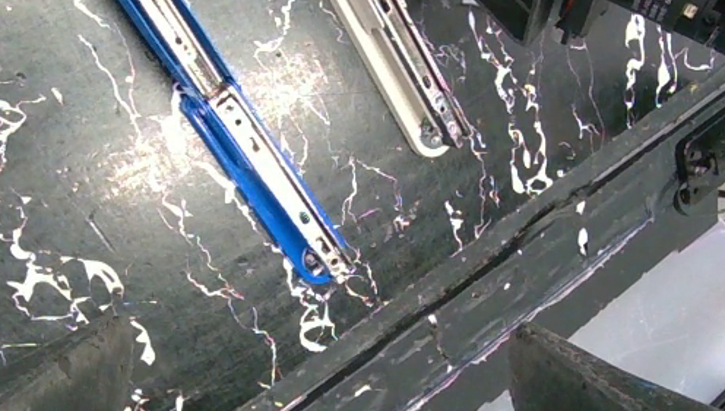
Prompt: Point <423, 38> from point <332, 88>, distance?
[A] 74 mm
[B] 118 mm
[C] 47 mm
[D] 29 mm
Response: [A] 74 mm

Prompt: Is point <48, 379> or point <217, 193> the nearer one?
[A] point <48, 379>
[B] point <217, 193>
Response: [A] point <48, 379>

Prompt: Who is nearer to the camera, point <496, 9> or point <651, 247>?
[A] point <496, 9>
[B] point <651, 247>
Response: [A] point <496, 9>

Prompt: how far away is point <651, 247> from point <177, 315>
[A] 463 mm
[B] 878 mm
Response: [A] 463 mm

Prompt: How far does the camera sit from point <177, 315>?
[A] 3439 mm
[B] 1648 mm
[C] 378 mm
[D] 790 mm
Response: [C] 378 mm

